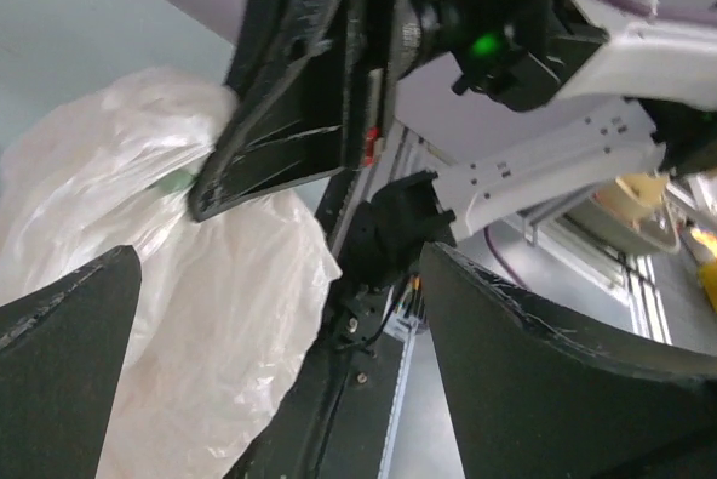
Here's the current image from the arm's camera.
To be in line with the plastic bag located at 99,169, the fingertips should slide 2.5 in to the left.
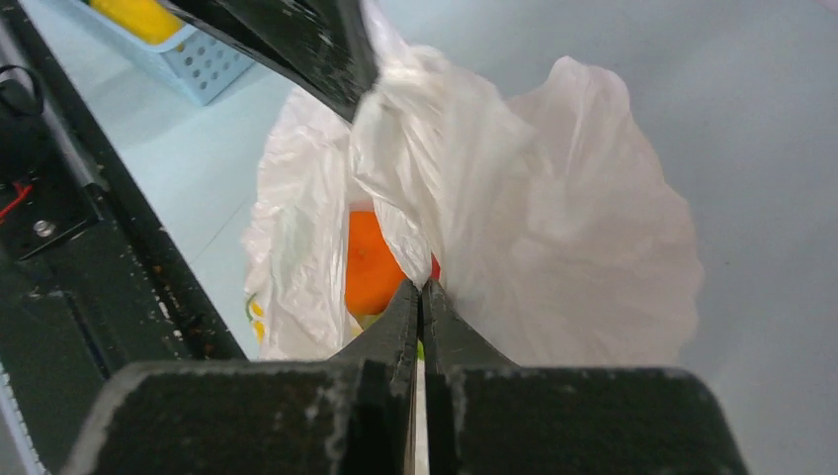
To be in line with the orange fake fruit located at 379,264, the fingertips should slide 0.6 in to the left.
